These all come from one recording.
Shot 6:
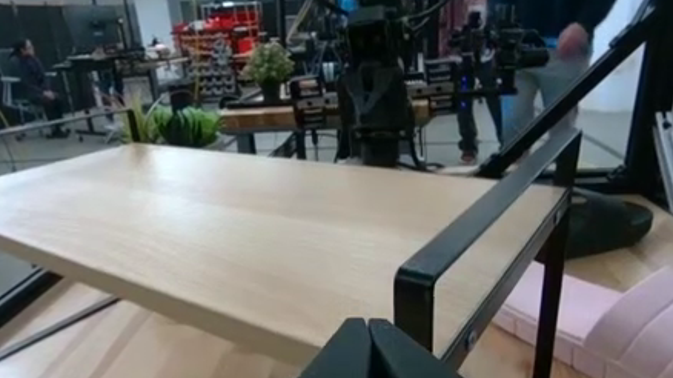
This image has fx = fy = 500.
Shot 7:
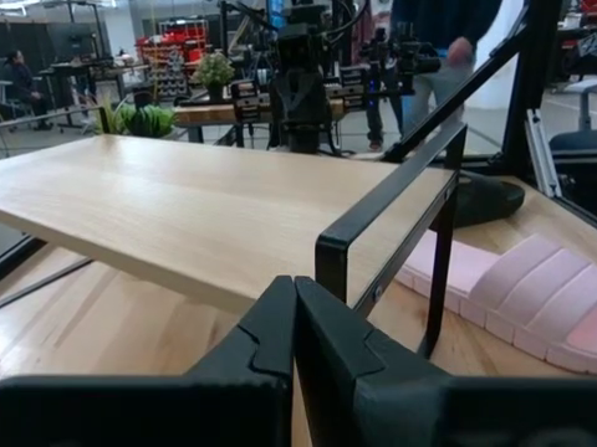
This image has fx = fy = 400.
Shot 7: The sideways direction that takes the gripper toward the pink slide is right.
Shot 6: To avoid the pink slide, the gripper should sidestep left.
